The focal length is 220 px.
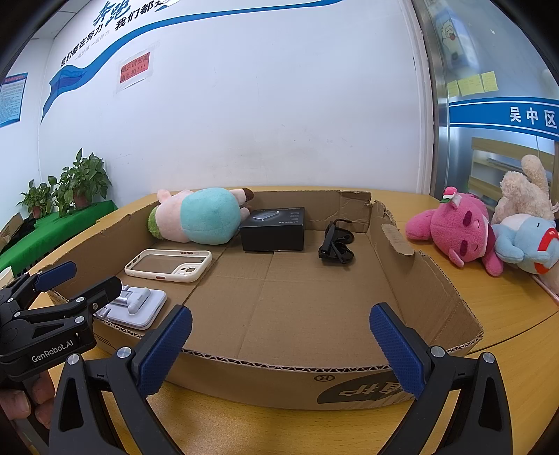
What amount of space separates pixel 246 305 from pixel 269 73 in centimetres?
87.3

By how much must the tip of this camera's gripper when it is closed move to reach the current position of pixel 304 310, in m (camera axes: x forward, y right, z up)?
(0.097, 0.026, -0.037)

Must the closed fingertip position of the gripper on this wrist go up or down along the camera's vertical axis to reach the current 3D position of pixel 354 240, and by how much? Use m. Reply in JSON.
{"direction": "up", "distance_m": 0.042}

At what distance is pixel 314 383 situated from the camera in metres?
0.095

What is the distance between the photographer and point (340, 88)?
667 millimetres

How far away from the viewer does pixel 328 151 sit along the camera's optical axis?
0.798 metres

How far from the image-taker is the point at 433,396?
1.54 inches

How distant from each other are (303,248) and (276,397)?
243mm

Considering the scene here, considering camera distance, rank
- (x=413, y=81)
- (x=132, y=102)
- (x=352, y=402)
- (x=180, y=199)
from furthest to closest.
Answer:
(x=132, y=102) > (x=413, y=81) > (x=180, y=199) > (x=352, y=402)

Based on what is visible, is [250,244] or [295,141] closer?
[250,244]

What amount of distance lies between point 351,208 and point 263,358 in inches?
12.59

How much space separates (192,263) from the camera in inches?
12.45

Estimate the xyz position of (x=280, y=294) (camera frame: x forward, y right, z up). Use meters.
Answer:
(0.251, 0.001, -0.061)

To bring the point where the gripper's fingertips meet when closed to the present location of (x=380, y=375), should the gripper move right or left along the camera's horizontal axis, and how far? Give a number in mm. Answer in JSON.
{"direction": "right", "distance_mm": 51}

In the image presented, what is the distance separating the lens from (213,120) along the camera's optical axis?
78.3 centimetres

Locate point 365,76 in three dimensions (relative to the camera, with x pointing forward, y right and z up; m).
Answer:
(0.623, 0.350, 0.677)

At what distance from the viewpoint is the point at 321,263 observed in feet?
1.015

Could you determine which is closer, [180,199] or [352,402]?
[352,402]

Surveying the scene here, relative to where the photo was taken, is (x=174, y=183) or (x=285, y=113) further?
(x=174, y=183)

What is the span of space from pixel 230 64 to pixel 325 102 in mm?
441

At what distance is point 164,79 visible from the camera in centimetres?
69.3

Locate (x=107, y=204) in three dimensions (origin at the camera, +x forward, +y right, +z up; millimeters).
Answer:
(957, -1028, 232)

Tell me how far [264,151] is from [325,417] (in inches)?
34.57

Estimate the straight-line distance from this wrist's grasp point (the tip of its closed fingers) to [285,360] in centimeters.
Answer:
7.7

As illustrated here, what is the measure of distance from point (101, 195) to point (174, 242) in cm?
103.9

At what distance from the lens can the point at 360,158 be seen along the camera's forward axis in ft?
2.587

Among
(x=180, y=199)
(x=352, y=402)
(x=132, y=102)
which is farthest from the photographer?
(x=132, y=102)
